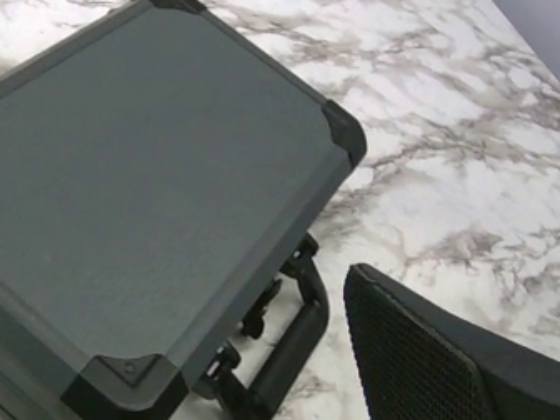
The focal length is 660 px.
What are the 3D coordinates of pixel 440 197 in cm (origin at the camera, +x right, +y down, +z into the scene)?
(15.7, -1.3, 67.6)

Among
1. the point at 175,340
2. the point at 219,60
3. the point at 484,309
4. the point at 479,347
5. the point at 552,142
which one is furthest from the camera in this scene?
the point at 552,142

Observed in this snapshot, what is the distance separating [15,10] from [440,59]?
518 millimetres

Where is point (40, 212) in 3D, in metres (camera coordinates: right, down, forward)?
(-0.130, 0.002, 0.341)

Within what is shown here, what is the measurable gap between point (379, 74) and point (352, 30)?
72 millimetres

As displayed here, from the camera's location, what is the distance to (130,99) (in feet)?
1.379

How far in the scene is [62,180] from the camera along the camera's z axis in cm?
36.0

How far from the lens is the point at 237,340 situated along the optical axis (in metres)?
0.467

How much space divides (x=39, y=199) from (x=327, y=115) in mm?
240

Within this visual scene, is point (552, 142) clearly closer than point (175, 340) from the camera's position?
No

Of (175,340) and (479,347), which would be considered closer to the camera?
(479,347)

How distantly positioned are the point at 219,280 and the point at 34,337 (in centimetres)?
10.9

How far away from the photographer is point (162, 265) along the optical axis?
358 mm

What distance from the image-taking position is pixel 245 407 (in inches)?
16.36

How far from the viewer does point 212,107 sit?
0.452 metres

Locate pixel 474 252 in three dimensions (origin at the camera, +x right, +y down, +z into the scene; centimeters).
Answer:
(18.0, 4.0, 64.8)

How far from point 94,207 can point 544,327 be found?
1.467 feet

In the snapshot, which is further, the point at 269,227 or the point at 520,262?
the point at 520,262

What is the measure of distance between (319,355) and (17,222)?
257mm

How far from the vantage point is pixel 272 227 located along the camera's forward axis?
16.23 inches

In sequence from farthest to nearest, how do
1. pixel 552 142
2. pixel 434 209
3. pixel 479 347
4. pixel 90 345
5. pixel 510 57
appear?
pixel 510 57
pixel 552 142
pixel 434 209
pixel 90 345
pixel 479 347

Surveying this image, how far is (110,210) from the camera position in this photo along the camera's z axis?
1.192 feet

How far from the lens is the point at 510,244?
0.681m
